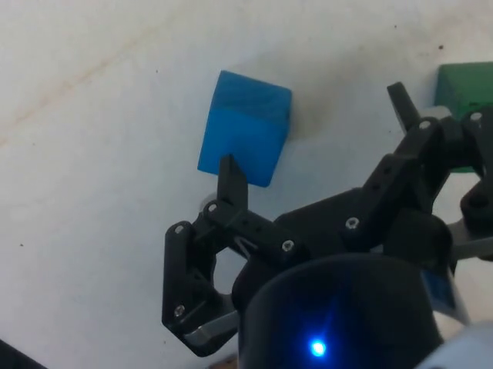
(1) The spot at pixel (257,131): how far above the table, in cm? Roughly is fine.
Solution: 5cm
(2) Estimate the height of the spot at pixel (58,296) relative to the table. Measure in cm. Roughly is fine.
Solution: 0cm
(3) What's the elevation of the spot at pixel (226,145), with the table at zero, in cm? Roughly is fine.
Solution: 5cm
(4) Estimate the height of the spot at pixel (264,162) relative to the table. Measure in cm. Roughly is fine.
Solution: 5cm
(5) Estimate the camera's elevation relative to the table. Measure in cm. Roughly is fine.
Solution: 29cm
